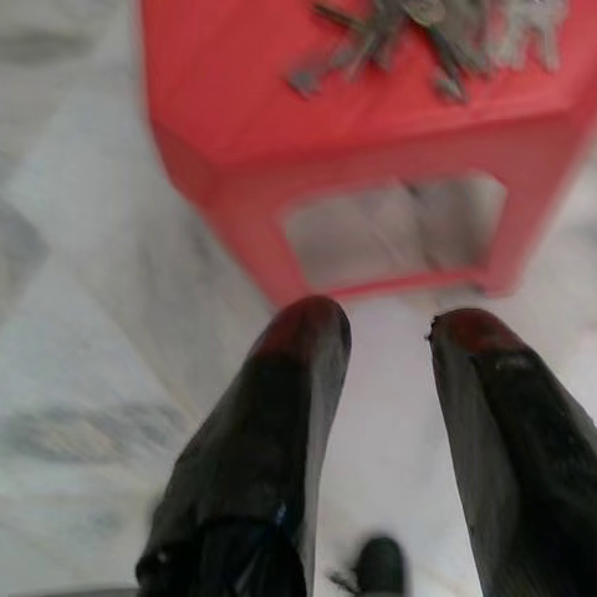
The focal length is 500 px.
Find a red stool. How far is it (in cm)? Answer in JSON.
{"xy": [250, 149], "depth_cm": 25.8}
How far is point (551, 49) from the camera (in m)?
0.248
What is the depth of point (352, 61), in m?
0.258
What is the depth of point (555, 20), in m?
0.250
